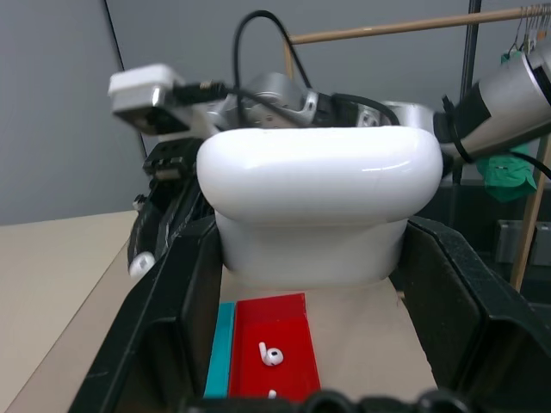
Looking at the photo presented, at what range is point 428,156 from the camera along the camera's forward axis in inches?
2.80

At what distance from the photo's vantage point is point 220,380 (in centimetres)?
27.3

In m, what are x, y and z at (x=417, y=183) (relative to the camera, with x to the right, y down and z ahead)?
(0.029, -0.005, 0.070)

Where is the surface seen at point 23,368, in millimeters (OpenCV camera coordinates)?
(-266, 170, 354)

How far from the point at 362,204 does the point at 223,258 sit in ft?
0.14

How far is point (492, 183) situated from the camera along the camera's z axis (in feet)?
2.23

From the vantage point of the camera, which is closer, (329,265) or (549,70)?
(329,265)

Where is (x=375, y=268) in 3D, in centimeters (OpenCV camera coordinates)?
(2.6, 1.6, 8.9)

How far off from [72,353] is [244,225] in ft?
1.27

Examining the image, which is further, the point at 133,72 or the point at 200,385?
the point at 133,72

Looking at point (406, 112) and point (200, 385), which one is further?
point (406, 112)

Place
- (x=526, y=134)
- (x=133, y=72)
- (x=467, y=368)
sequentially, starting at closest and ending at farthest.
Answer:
1. (x=467, y=368)
2. (x=133, y=72)
3. (x=526, y=134)

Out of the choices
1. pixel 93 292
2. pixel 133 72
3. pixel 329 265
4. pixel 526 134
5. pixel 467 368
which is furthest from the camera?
pixel 93 292

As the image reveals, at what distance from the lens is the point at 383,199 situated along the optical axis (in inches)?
2.78

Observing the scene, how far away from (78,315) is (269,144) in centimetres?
45.7

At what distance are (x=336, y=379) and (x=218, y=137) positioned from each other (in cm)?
26.5

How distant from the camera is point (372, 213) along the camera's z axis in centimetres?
7.3

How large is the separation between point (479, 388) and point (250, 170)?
0.204 feet

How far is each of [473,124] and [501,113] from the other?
0.02 meters

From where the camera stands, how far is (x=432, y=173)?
71 millimetres

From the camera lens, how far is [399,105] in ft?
1.07

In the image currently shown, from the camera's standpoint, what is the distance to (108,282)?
0.49 metres

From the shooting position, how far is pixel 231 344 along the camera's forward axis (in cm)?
30.7
